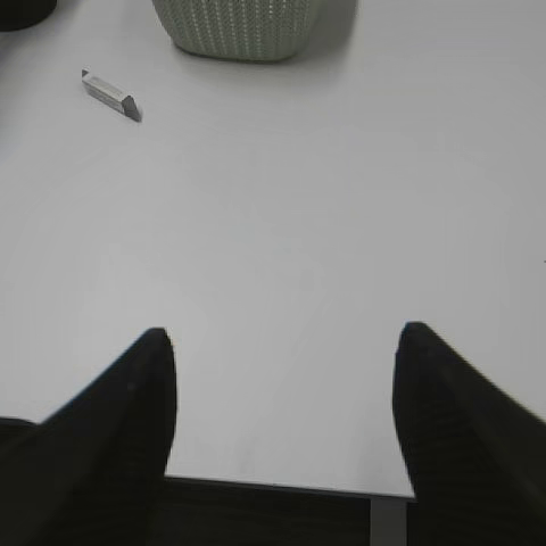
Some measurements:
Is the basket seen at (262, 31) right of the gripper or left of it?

Left.

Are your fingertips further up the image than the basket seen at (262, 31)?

No.

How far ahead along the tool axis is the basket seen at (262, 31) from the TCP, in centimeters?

37.9 cm.

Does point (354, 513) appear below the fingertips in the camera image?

Yes.

